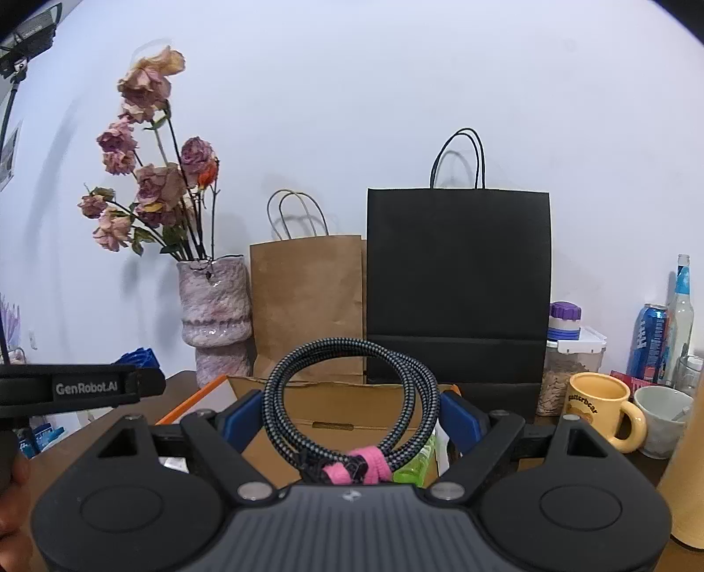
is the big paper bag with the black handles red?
No, it's black.
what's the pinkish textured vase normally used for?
It's used for holding and displaying flowers.
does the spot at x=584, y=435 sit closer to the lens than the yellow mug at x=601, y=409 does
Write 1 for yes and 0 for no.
1
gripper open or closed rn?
The gripper is open, with its two jaws spread apart.
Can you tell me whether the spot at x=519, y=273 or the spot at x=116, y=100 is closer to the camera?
The spot at x=519, y=273 is nearer.
